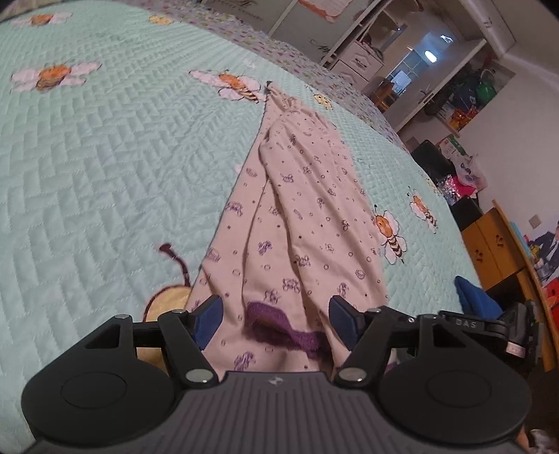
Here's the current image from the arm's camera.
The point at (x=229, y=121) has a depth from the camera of 33.0 centimetres.
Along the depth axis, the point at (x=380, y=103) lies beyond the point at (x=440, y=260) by 319.4 centimetres.
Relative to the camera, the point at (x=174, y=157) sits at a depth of 23.5 centimetres.
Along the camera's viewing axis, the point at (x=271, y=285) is 19.8 centimetres out.
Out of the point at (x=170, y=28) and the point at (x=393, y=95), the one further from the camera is the point at (x=393, y=95).
